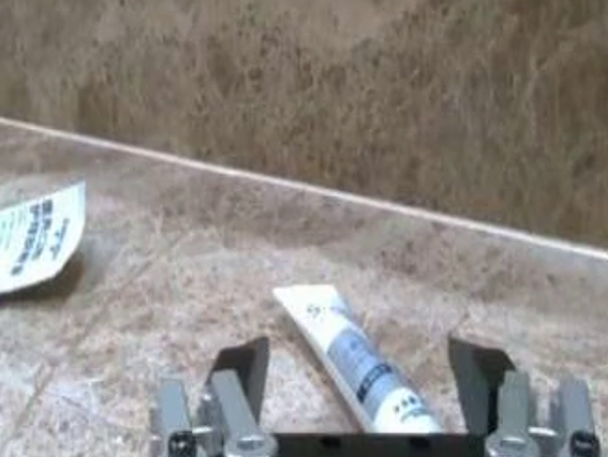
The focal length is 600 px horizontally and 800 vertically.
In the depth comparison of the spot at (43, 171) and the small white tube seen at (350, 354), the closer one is the small white tube seen at (350, 354).
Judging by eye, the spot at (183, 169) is 417 mm from the camera.
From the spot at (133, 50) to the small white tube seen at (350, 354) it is 249 mm.
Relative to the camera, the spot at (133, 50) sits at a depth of 412 mm.
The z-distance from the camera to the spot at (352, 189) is 365 mm.
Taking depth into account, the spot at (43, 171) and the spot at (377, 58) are 260 mm apart.
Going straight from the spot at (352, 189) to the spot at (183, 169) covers 124 mm.
